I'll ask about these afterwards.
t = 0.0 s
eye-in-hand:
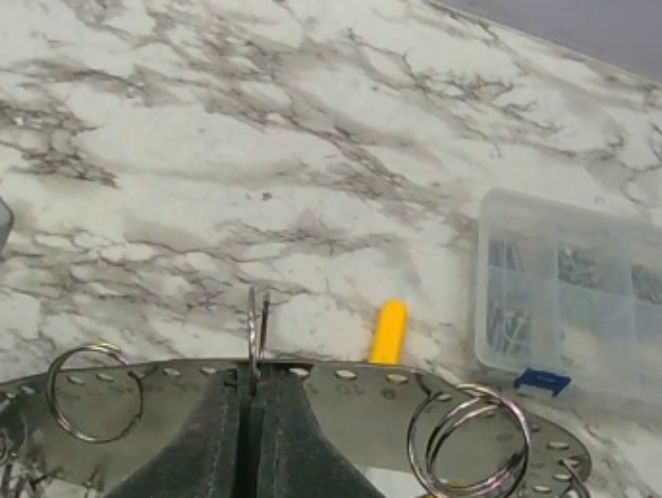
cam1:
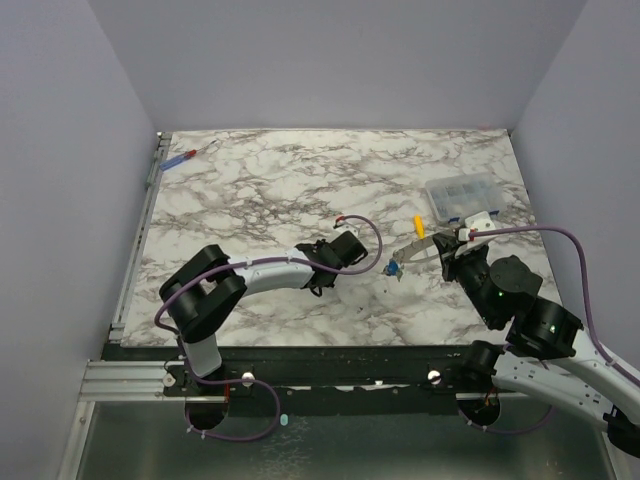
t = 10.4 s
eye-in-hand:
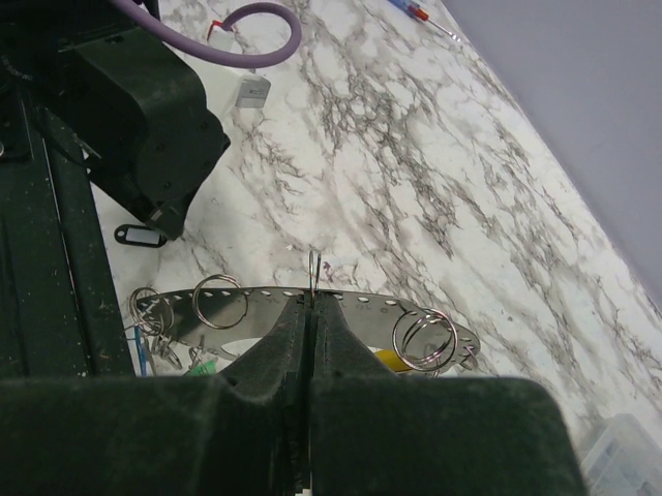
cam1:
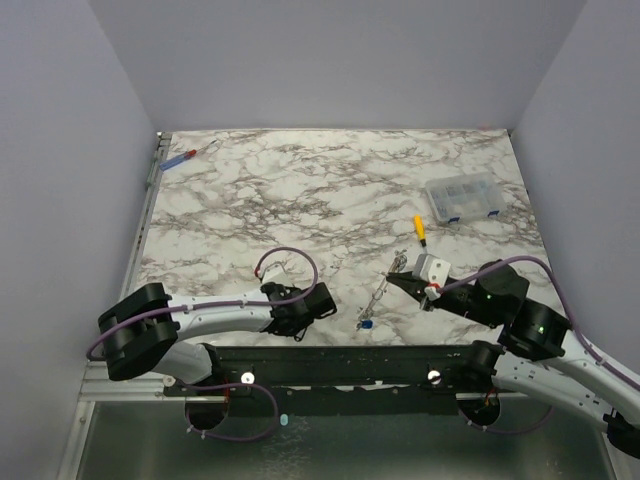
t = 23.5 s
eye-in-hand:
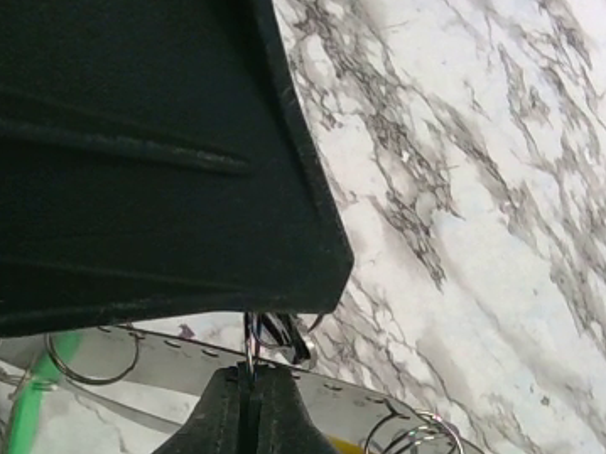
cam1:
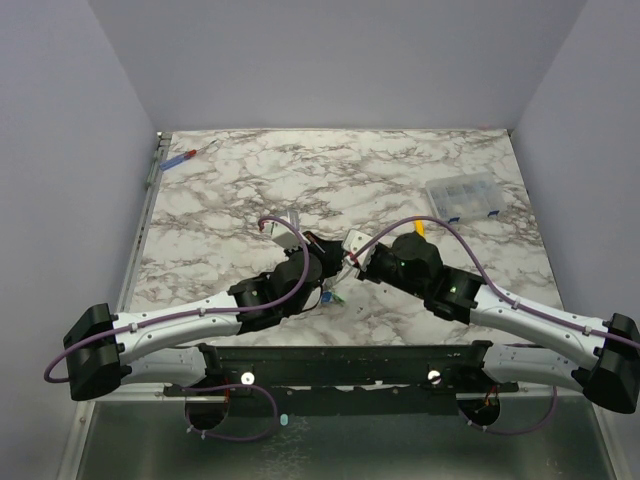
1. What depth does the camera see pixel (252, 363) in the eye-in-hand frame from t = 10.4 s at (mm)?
~83mm
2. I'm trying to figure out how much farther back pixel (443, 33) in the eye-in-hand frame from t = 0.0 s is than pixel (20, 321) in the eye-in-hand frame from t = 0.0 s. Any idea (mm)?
~241mm
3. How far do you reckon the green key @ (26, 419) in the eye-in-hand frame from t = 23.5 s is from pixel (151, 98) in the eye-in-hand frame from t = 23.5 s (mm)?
~246mm
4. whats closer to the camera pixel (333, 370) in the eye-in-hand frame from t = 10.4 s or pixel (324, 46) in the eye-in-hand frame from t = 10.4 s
Pixel (333, 370) in the eye-in-hand frame from t = 10.4 s
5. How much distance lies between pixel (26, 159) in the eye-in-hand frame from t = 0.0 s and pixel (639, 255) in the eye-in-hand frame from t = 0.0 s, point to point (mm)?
~426mm
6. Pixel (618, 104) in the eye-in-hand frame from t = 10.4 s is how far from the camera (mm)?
~617mm
